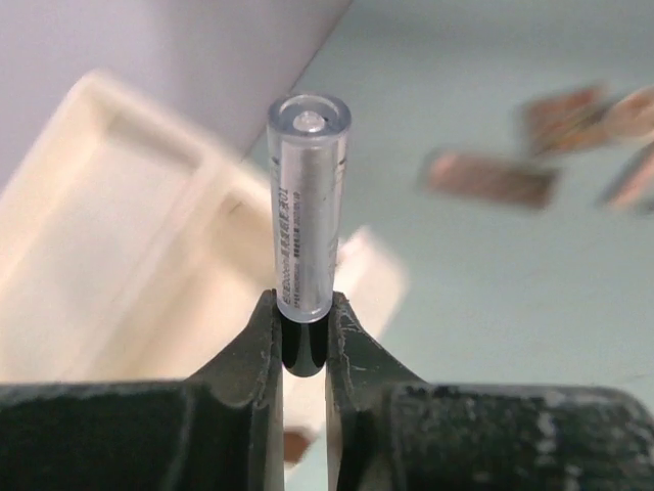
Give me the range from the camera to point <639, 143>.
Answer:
40.6 cm
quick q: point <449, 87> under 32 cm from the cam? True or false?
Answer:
false
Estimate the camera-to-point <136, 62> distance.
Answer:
49.6 cm
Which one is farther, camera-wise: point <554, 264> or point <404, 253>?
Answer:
point <404, 253>
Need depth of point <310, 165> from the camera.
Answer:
7.7 cm
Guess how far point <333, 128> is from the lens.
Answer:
7.5 cm
